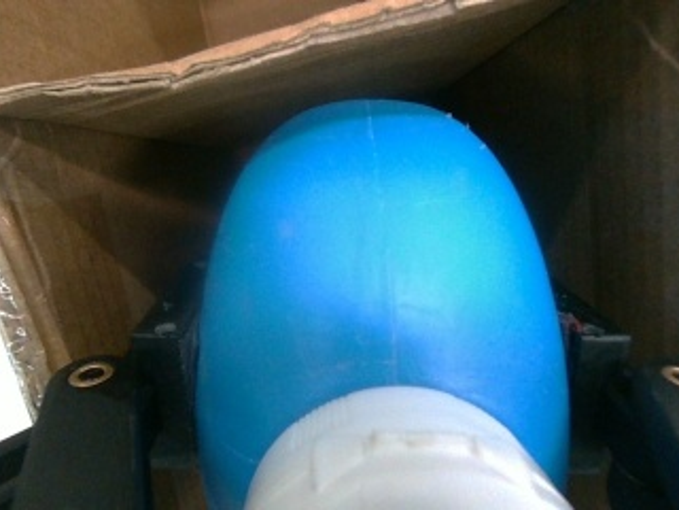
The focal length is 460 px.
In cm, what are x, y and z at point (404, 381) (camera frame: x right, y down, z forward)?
(0.9, 1.7, 6.4)

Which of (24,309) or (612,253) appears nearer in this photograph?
(24,309)

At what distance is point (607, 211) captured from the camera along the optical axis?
83 millimetres

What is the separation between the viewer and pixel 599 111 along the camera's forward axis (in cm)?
8.0

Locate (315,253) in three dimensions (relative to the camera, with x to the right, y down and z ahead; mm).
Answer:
(-4, 0, 67)

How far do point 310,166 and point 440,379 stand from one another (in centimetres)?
3.7

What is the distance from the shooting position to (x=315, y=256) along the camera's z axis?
6.7 cm

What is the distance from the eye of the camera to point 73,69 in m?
0.09

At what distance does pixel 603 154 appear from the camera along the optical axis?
0.08m

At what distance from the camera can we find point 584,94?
0.08 metres

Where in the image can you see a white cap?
[404, 451]

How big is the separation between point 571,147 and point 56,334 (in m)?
0.10

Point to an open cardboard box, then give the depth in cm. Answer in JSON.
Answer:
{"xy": [62, 224], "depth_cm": 7.2}

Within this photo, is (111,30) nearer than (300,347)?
No

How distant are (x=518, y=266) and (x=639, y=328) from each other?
20 millimetres

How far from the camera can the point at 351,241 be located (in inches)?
2.65

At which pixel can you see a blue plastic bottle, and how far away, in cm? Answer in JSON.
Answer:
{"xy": [382, 296], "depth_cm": 6.5}

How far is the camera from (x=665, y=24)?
64 mm

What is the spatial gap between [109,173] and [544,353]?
84mm

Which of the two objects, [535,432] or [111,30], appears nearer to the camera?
[535,432]
